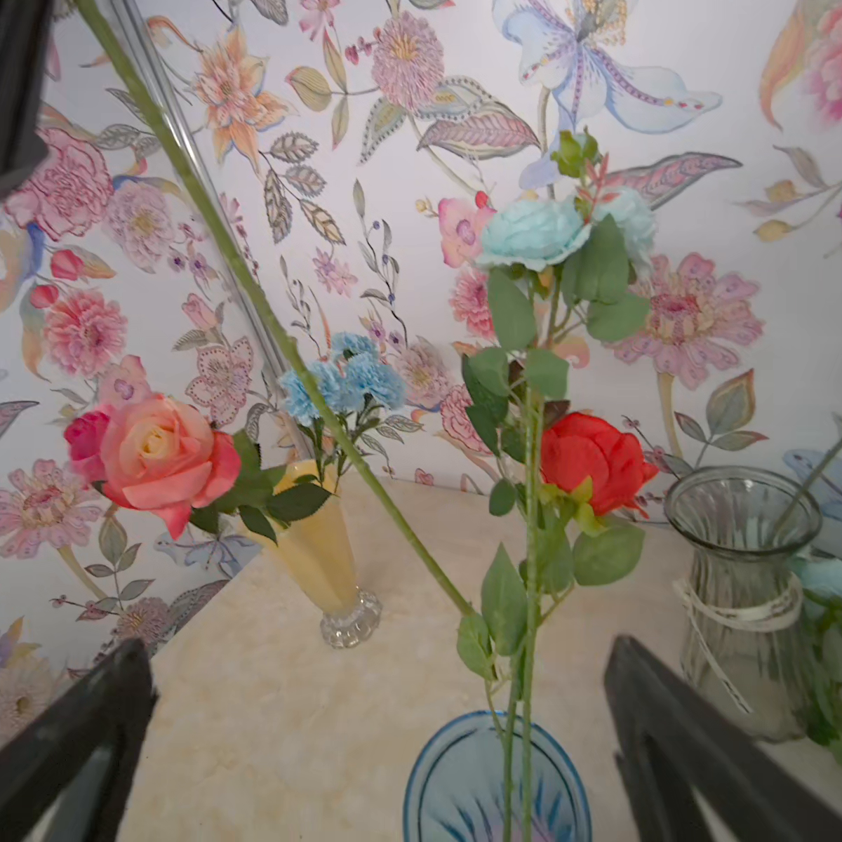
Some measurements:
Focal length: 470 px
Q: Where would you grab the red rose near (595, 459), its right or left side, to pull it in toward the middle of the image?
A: Left.
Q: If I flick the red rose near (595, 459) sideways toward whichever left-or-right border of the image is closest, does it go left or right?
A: Right.
